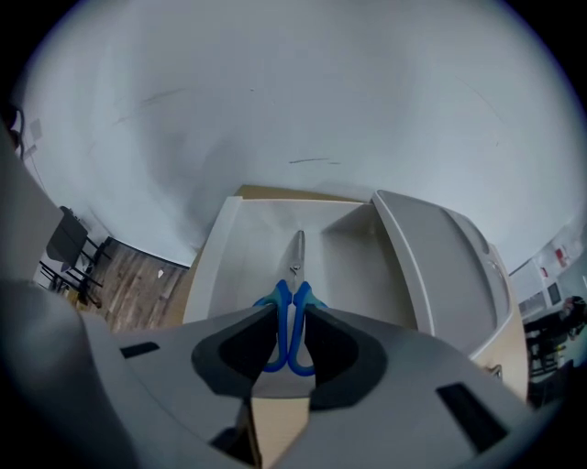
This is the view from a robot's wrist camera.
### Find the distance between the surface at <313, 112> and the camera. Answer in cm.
The surface at <313, 112> sits about 16.3 cm away.

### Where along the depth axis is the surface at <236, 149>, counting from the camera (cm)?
The depth is 22.2 cm.

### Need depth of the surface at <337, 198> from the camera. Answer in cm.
Depth: 26.5 cm.

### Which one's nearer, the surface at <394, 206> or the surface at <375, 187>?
The surface at <394, 206>, I think.

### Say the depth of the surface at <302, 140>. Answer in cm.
I'd say 19.9 cm.

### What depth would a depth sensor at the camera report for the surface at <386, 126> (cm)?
I'd say 15.5 cm.

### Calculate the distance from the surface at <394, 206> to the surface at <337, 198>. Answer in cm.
Estimated: 14.0 cm.

